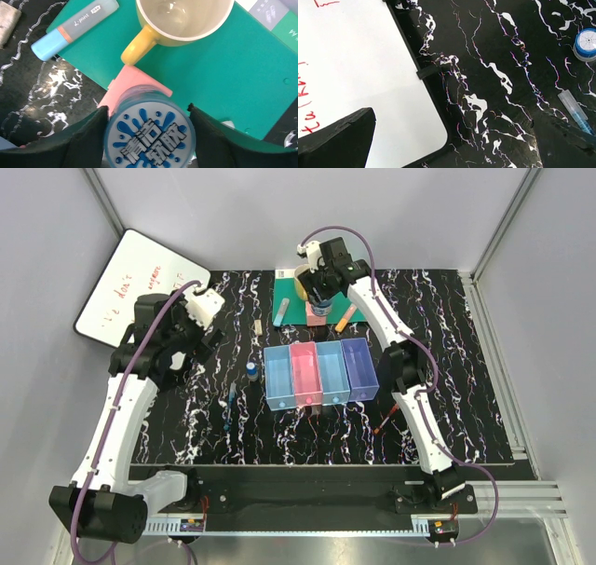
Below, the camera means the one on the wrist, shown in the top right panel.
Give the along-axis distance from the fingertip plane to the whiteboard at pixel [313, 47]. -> 21.5 centimeters forward.
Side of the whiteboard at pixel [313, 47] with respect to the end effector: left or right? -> Left!
